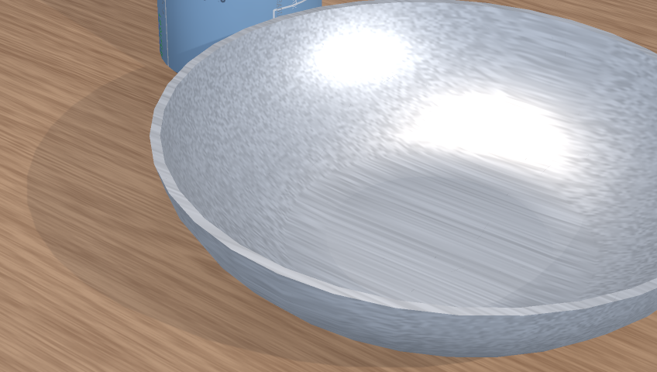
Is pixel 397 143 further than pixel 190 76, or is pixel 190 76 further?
pixel 397 143

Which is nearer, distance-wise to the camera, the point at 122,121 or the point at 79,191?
the point at 79,191

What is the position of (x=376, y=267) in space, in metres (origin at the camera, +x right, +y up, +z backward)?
(0.014, -0.025, -0.372)

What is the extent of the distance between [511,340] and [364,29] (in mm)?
166

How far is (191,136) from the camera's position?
0.380m

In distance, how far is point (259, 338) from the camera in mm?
349

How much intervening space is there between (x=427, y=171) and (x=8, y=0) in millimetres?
218

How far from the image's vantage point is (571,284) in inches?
14.44

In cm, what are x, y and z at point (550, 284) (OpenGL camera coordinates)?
(6.6, -3.0, -36.7)

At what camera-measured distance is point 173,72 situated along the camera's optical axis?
0.479 meters

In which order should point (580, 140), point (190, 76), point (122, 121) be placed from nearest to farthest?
1. point (190, 76)
2. point (580, 140)
3. point (122, 121)

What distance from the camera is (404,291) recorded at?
1.189ft

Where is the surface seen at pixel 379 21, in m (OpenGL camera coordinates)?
(0.018, 0.058, -0.433)

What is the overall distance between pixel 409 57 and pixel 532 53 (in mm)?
43

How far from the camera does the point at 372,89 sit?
433mm

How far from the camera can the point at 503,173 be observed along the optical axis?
1.366ft

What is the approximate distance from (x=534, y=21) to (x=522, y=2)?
0.386 feet

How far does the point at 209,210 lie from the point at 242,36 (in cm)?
7.2

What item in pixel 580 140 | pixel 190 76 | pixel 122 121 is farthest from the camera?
pixel 122 121

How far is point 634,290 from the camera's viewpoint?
0.982ft

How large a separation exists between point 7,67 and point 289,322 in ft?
0.617

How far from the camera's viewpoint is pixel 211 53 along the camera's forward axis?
39.6cm
